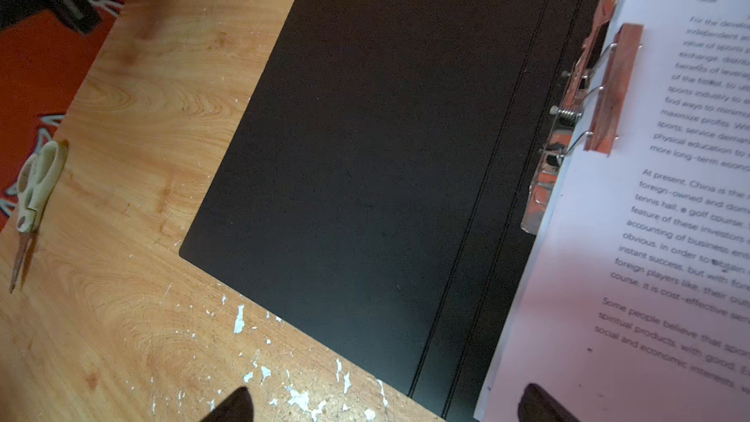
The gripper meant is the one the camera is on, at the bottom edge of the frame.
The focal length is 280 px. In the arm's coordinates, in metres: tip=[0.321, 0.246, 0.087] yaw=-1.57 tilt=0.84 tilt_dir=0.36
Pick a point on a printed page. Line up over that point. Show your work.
Printed page: pixel (708, 215)
Going straight down, the gripper lands at: (430, 373)
Offset right in the picture ~ 0.134 m
Offset up in the picture ~ 0.068 m
Picture right, in the arm's axes = (cos(yaw), sin(yaw)) = (cos(-1.57), sin(-1.57)) = (0.001, -1.000)
Picture up, in the arm's axes = (-sin(yaw), cos(yaw)) = (1.000, 0.001)
Move = offset right * picture right + offset up * picture up = 0.134 * (0.001, -1.000) + 0.068 * (1.000, 0.001) = (0.068, -0.134) m
Target = tip + move = (0.321, 0.246) + (0.068, -0.134) = (0.389, 0.112) m
Length of the move = sqrt(0.068**2 + (-0.134)**2) = 0.150 m
Lined up to begin with (within 0.02 m)? 0.150 >= 0.02, so no
